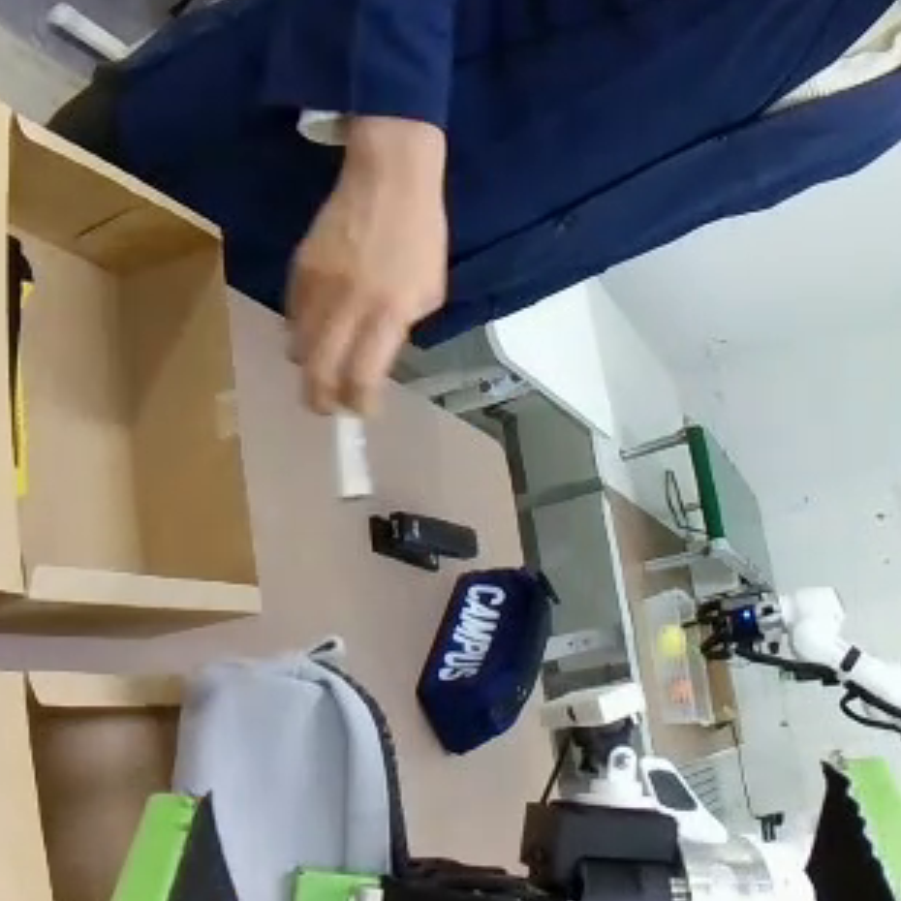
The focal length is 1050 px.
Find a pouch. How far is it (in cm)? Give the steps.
Pixel: (486, 658)
Opposite edges: (433, 640), (537, 677)
Apparent size = sqrt((537 - 433)^2 + (677 - 640)^2) = 110 px
Actual size: about 10.9 cm
Depth = focal length * actual size / apparent size = 1050 * 10.9 / 110 = 104.0 cm
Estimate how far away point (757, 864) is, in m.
0.509
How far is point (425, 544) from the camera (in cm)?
95.2
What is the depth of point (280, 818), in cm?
46.0
